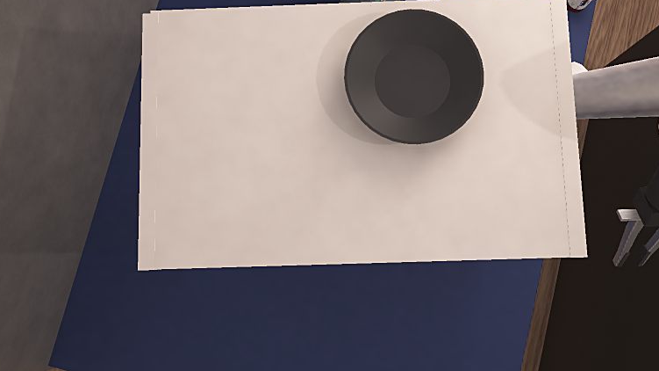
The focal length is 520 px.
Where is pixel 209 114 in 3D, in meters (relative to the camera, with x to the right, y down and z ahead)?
(-0.130, -0.077, 0.576)

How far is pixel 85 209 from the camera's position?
1.029 m

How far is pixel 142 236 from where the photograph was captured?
1.851 ft

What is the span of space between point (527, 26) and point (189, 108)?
380 mm

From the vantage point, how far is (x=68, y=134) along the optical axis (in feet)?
3.016

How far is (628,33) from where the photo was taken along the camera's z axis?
5.969 feet

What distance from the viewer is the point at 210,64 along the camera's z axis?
58.3 cm

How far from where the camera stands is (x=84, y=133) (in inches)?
37.97

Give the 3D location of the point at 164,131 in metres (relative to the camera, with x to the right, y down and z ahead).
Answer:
(-0.178, -0.058, 0.577)

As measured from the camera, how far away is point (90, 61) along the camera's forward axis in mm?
930

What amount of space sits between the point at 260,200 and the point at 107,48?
587mm

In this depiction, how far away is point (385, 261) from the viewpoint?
1.786 ft

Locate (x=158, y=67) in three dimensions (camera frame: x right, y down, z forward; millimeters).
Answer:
(-188, -130, 586)

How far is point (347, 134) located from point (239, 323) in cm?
58.9

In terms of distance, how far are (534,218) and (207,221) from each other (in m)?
0.344

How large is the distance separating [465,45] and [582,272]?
1.243 metres

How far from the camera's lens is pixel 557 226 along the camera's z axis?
0.537 metres
